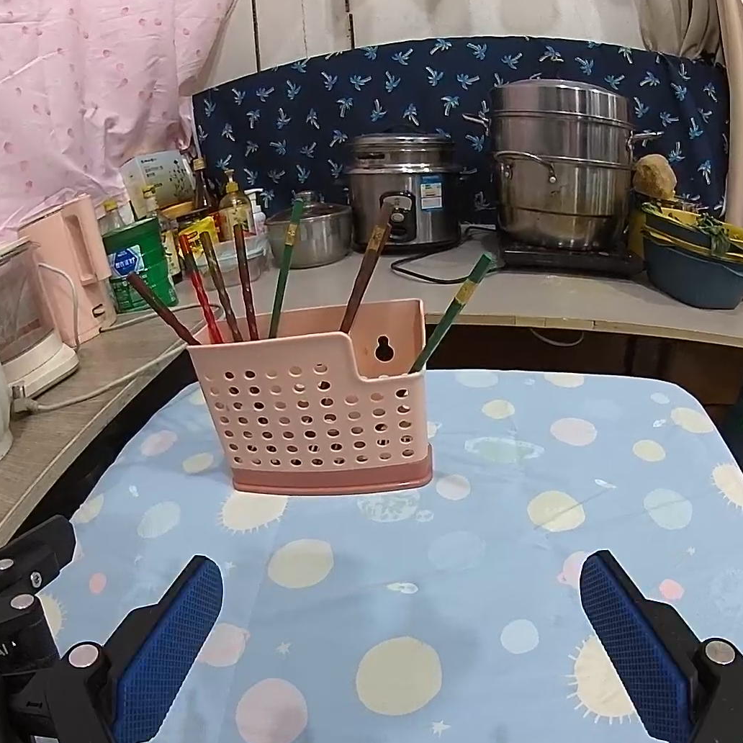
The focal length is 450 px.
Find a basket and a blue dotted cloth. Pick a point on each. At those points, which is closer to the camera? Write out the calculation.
Basket: pixel (313, 412), depth ≈ 34.4 cm
Blue dotted cloth: pixel (401, 704), depth ≈ 23.3 cm
Comparison: 23.3 < 34.4
Closer to the camera: blue dotted cloth
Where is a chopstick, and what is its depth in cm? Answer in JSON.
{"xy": [381, 227], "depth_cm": 31.1}
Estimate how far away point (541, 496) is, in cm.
36.3
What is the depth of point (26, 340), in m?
0.50
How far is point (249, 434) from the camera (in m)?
0.37
